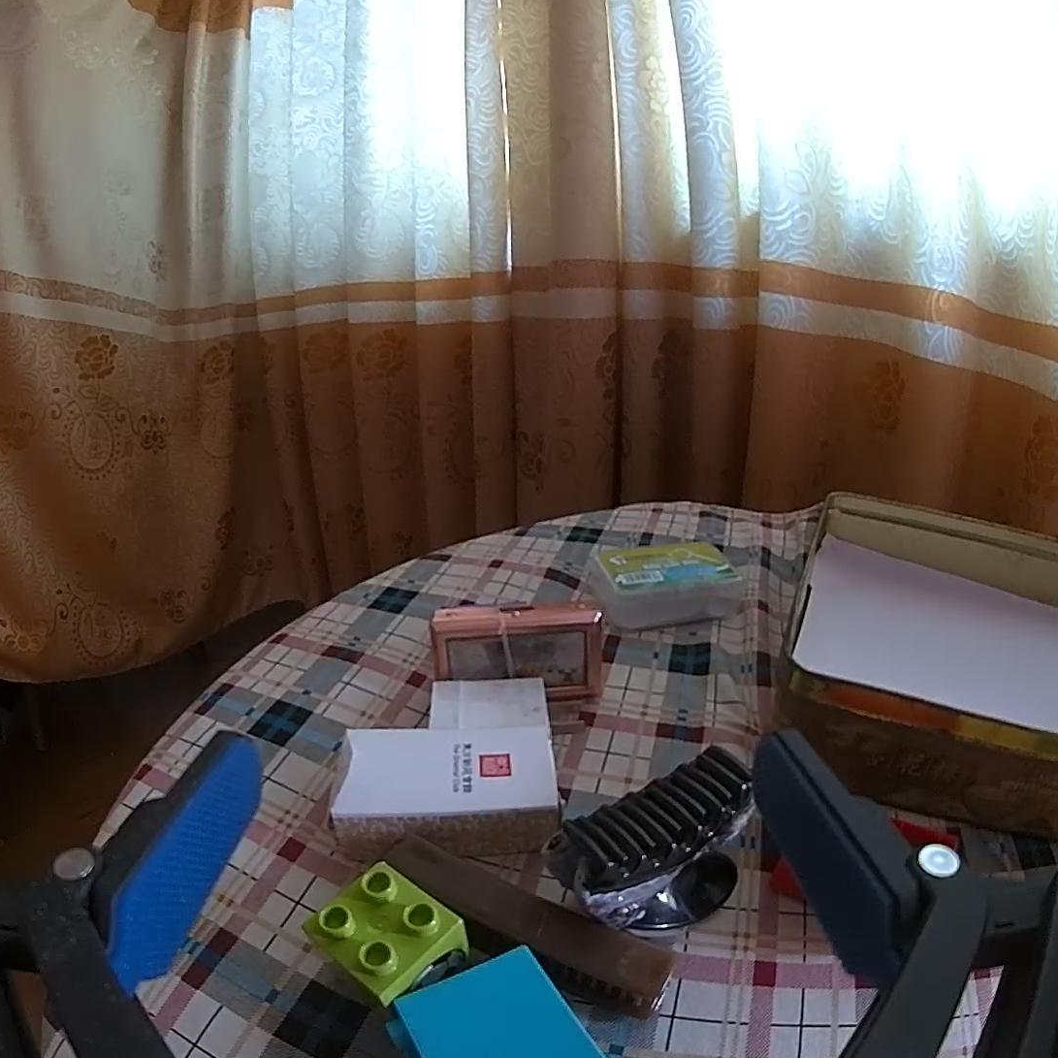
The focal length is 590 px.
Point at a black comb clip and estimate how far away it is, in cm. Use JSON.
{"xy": [658, 825], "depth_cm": 15.0}
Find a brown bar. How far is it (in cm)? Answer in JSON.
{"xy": [542, 920], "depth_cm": 14.2}
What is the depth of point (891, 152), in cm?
36.7
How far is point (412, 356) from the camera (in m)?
0.845
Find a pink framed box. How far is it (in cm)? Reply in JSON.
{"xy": [518, 644], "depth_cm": 25.0}
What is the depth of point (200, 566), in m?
1.078
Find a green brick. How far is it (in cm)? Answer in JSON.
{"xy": [387, 930], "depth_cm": 12.9}
